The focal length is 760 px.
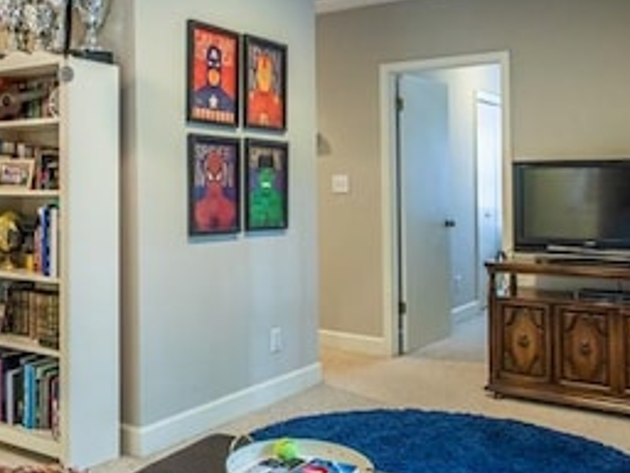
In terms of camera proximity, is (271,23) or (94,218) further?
(271,23)

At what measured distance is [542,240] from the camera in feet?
14.9

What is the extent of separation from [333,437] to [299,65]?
201 centimetres

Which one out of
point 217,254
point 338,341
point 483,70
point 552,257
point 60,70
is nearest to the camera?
point 60,70

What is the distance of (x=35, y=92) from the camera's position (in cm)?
333

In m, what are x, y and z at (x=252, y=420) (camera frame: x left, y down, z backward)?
(0.33, 0.90, -3.93)

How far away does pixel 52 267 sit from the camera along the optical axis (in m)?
3.19

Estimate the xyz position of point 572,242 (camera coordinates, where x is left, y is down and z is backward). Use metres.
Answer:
(-1.38, 0.01, -4.46)

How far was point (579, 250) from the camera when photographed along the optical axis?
4.46 m

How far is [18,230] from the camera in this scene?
3413 mm

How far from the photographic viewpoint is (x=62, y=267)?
3095 mm

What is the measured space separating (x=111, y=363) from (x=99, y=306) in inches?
10.6

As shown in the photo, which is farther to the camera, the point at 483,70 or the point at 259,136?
the point at 483,70

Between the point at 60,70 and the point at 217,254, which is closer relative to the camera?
the point at 60,70

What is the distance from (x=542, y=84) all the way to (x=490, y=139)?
2.29m

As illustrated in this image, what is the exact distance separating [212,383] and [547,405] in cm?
180

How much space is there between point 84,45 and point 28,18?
0.28 metres

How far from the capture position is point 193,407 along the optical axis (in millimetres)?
3700

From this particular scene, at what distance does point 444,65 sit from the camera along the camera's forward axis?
5184mm

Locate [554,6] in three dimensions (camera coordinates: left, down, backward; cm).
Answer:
(-144, -142, -475)

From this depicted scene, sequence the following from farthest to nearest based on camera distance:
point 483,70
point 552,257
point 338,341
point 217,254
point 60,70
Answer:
point 483,70 > point 338,341 > point 552,257 > point 217,254 > point 60,70

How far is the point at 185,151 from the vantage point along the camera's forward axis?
11.7 feet

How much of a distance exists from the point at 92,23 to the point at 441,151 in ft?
11.2
